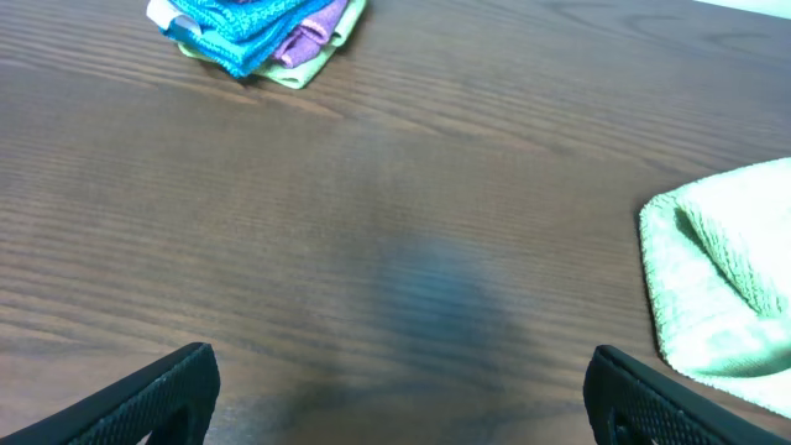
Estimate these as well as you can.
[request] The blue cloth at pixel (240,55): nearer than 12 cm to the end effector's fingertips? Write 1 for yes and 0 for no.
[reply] 0
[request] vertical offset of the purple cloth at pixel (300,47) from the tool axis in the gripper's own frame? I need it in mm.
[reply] up by 59
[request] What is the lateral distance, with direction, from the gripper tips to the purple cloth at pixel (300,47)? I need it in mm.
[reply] left by 72
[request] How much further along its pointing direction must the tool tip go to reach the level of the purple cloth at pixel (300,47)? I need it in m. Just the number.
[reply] 0.251
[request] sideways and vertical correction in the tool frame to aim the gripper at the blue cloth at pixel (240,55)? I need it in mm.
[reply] left by 103; up by 56
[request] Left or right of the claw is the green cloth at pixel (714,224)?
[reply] right
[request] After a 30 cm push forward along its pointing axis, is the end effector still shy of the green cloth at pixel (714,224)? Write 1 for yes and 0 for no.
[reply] 0
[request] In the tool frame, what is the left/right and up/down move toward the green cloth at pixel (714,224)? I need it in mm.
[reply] right by 206; down by 42
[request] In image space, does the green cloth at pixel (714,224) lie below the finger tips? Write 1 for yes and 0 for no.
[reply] 0
